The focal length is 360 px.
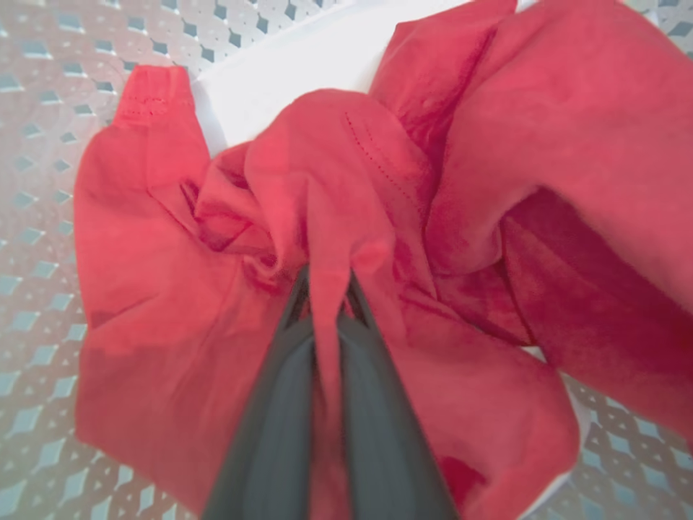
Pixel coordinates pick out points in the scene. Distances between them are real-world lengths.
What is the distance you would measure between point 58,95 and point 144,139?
37 millimetres

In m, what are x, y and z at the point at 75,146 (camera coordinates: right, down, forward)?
(-0.103, -0.043, 0.127)

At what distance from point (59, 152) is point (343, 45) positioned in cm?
12.2

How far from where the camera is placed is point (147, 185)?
143 mm

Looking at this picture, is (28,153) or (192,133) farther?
(192,133)

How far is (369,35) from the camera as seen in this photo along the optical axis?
0.499 ft

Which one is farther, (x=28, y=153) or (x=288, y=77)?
(x=288, y=77)

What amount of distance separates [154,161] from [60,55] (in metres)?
0.049

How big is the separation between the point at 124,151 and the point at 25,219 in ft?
0.146

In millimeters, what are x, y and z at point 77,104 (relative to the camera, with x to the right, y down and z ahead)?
(-96, -56, 119)

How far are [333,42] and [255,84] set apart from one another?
1.56 inches

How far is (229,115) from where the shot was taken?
0.159m

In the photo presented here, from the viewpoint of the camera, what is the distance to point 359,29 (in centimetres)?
15.1

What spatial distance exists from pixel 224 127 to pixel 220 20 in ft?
0.146

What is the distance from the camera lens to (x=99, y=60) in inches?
4.43

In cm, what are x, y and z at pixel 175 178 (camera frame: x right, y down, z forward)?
(-7.3, -3.5, 14.7)

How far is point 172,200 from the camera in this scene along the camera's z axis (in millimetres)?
143

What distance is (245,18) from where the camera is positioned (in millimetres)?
134

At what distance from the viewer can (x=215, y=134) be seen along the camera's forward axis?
0.525 feet

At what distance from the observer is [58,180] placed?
124 mm
